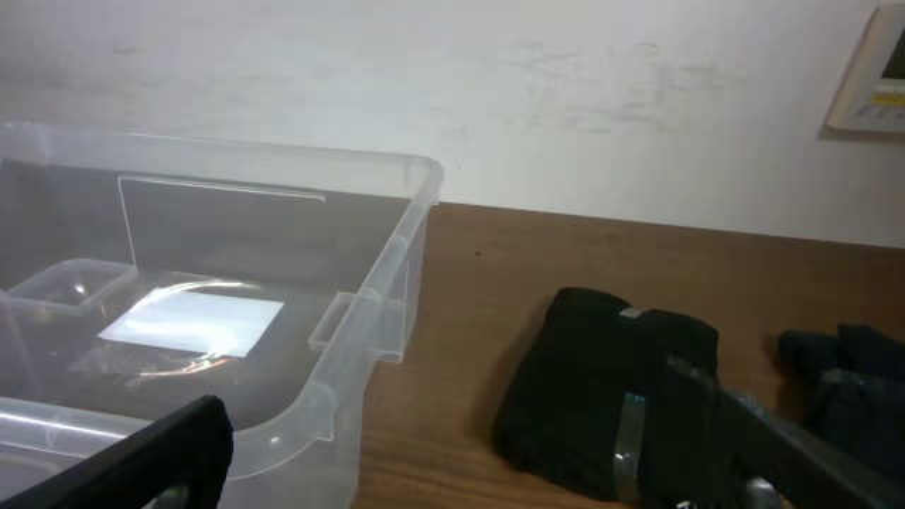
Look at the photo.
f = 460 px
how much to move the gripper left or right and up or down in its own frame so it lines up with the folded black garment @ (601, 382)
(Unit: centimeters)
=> The alignment correction needed for the folded black garment @ (601, 382) in the tool frame is 9.2 cm right and 11.6 cm down.
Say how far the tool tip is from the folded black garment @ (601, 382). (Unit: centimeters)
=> From the end effector fingertips to the folded black garment @ (601, 382) it is 21.0 cm.
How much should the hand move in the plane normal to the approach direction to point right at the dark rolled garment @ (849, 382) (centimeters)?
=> Aligning the claw with the dark rolled garment @ (849, 382) in the gripper's frame takes 27.1 cm right and 13.7 cm down.
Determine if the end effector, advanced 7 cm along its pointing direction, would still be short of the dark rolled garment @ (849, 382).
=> Yes
